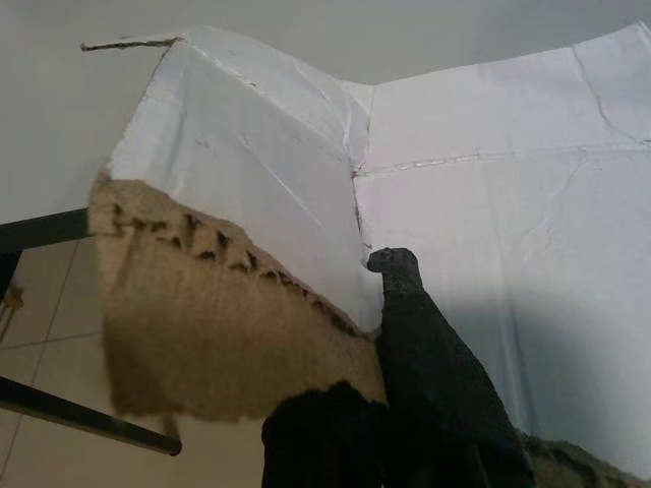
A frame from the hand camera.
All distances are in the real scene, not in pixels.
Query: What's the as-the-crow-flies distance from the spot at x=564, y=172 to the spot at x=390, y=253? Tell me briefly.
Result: I'd say 6.2 cm.
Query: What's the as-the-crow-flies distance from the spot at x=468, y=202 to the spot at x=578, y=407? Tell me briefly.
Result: I'd say 5.4 cm.
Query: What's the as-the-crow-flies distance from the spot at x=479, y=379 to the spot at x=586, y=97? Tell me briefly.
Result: I'd say 11.6 cm.
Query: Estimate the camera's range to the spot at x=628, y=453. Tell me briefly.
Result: 7.5 cm or so.
